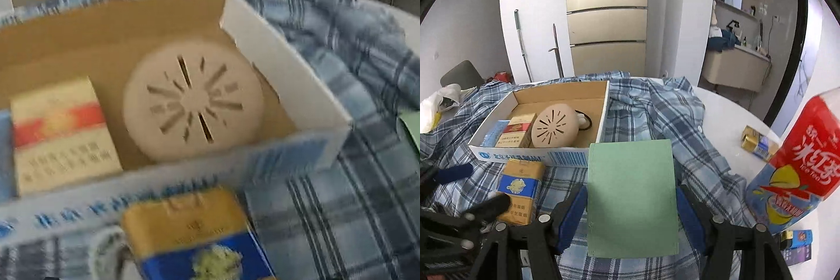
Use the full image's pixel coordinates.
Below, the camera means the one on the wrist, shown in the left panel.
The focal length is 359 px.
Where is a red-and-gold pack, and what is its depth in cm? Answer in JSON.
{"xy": [63, 135], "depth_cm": 18.8}
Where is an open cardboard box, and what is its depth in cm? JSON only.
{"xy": [135, 193], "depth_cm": 16.6}
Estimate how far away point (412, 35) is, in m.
0.36
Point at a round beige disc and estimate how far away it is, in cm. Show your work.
Position in the image: (190, 106)
Edge pixels: (122, 115), (259, 80)
Size in the image = sqrt((259 - 122)**2 + (115 - 80)**2) = 141 px
Real size ~ 8.2 cm
Distance = focal length * real size / size in the image = 359 * 8.2 / 141 = 20.9 cm
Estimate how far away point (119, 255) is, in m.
0.17
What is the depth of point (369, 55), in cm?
24.9
